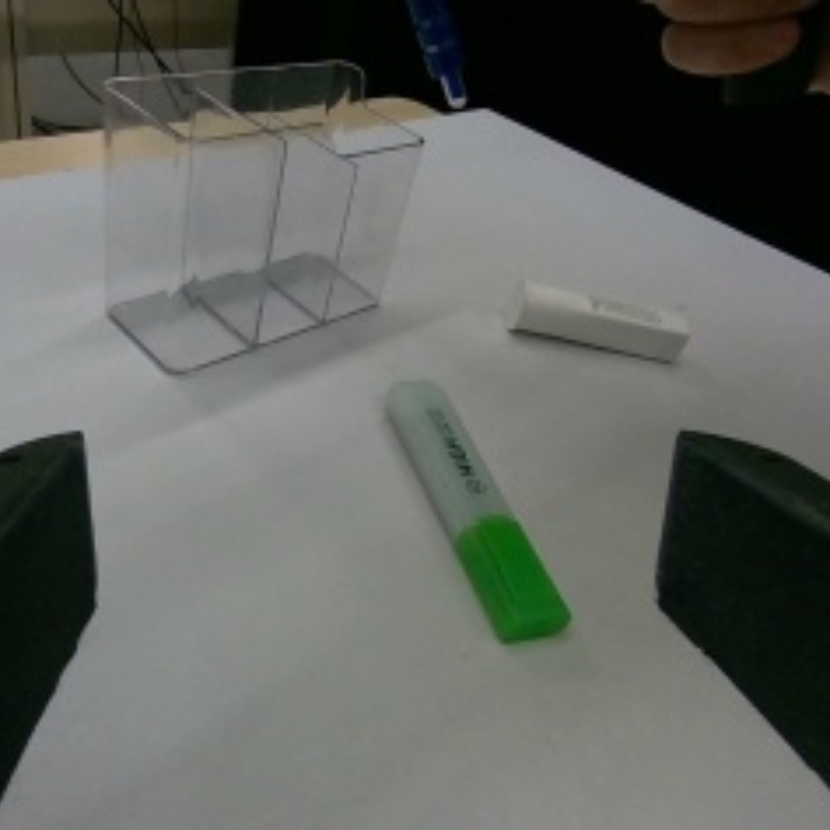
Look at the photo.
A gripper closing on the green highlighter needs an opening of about 2.4 centimetres.
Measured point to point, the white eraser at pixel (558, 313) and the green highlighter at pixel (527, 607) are 18.4 centimetres apart.
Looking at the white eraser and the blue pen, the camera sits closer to the blue pen.
